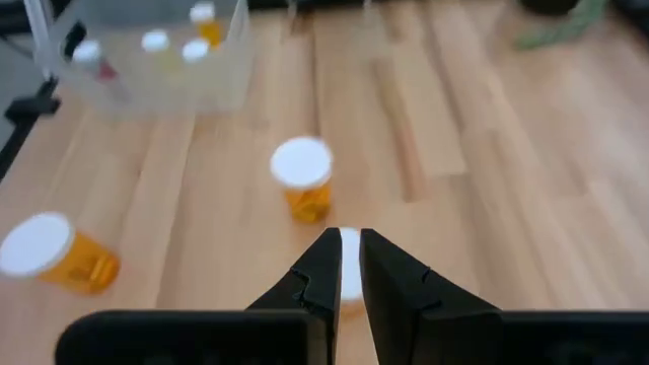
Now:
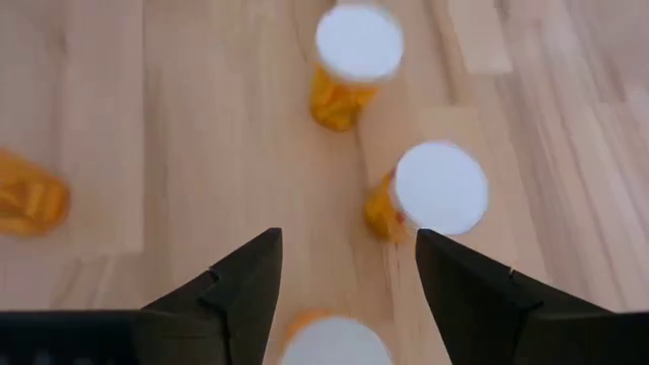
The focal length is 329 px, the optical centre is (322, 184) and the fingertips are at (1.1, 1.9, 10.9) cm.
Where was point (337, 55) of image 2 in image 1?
[284, 172]
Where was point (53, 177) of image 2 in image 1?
[112, 255]
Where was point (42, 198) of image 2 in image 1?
[101, 268]
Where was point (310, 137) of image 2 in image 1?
[288, 228]
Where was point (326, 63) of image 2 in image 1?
[277, 179]
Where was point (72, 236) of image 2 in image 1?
[114, 292]
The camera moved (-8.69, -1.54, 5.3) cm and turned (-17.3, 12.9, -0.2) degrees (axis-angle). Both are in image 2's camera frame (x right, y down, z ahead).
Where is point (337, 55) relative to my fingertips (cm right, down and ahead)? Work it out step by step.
Match in image 1: (284, 172)
Lens distortion: small
With the camera's turn undone = (284, 172) rotated by (17.3, -12.9, 0.2) degrees = (200, 64)
Shift in x = 200 − 337 = -137 px
Pixels from centre = 200 − 322 = -122 px
Depth = (focal length × move right − pixels from centre × move ahead) ÷ shift = (329 × (-8.69) − (-122) × 5.3) ÷ (-137) = (-2859.01 − (-646.6)) ÷ (-137) = -2212.41 ÷ (-137) = 16.1 cm
Right of the camera = (x − centre x) × depth ÷ focal length = (337 − 322) × 16.1 ÷ 329 = 0.7 cm
Down from the camera = (y − centre y) × depth ÷ focal length = (55 − 184) × 16.1 ÷ 329 = -6.3 cm
From the fingertips = (right, down, depth) − fingertips = (0.7, -6.3, 16.1) − (1.1, 1.9, 10.9) = (-0.4, -8.2, 5.2) cm
Between the fingers? no
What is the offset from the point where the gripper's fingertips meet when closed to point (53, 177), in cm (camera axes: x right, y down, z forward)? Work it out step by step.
Match in image 1: (112, 255)
Lens distortion: small
With the camera's turn undone = (112, 255) rotated by (17.3, -12.9, 0.2) degrees = (-6, 157)
Shift in x = -6 − 53 = -59 px
Pixels from centre = -6 − 322 = -328 px
Depth = (focal length × move right − pixels from centre × move ahead) ÷ shift = (329 × (-8.69) − (-328) × 5.3) ÷ (-59) = (-2859.01 − (-1738.4)) ÷ (-59) = -1120.61 ÷ (-59) = 19.0 cm
Right of the camera ≈ -15.8 cm
Down from the camera ≈ -0.4 cm
From the fingertips = (right, down, depth) − fingertips = (-15.8, -0.4, 19.0) − (1.1, 1.9, 10.9) = (-16.9, -2.3, 8.1) cm
Between the fingers? no
